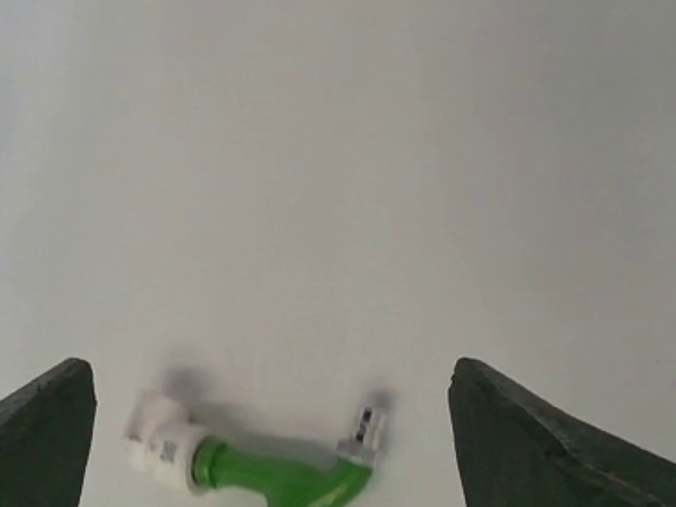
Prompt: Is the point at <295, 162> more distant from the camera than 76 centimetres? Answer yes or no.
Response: no

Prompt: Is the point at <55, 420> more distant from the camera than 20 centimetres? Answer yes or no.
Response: no

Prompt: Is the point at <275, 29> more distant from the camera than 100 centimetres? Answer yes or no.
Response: no

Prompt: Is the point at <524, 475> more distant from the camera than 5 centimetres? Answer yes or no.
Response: yes

